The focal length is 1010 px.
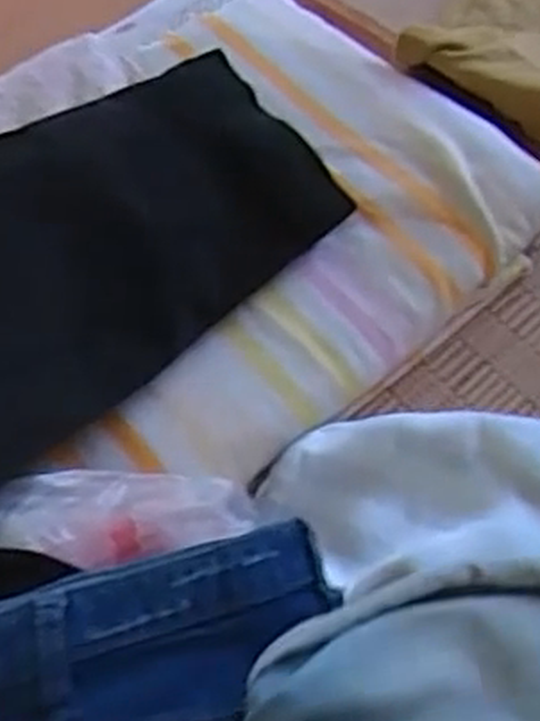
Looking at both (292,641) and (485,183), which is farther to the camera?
(485,183)

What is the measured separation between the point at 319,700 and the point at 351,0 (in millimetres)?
587

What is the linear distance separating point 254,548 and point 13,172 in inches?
10.15

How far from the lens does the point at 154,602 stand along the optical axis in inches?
18.13

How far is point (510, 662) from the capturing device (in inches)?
16.34

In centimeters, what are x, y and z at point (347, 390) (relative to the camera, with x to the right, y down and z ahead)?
(4.5, 1.7, 58.5)

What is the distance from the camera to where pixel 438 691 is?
1.335 ft

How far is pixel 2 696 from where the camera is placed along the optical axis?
0.43 metres

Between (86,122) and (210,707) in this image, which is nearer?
(210,707)

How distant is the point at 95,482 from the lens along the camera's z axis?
51.9cm

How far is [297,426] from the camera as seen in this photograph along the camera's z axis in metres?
0.57

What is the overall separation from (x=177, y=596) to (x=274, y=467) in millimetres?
115

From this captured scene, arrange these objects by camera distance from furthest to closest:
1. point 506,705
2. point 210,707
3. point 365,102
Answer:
point 365,102
point 210,707
point 506,705

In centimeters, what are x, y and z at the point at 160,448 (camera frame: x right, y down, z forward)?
(-5.9, 4.7, 56.4)

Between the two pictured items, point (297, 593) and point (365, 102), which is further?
point (365, 102)

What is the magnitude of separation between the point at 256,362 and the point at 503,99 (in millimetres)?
259

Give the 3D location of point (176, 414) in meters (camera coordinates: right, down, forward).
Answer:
(-0.051, 0.029, 0.568)

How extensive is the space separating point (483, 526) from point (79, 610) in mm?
206

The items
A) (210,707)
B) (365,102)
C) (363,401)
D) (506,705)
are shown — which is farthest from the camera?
(365,102)

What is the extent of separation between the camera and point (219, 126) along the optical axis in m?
0.60

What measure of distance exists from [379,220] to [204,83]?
0.14m

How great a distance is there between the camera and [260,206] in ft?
1.94

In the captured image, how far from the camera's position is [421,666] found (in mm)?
411
